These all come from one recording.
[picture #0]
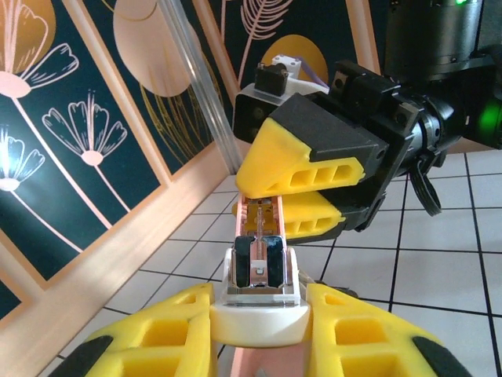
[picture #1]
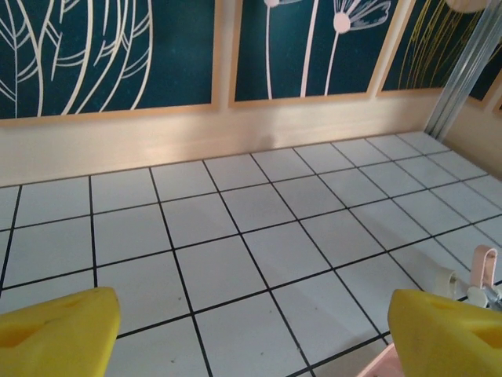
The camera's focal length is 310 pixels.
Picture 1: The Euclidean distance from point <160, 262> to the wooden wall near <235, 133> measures 29.4 cm.
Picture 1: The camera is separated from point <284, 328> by 35.7 cm.
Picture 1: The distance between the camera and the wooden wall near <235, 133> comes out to 60.0 cm.
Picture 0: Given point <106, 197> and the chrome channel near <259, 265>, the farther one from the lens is point <106, 197>.
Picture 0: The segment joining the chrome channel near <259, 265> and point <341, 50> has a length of 71.3 cm.
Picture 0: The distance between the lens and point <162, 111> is 76.3 cm.
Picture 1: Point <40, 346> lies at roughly 6.2 cm from the camera.
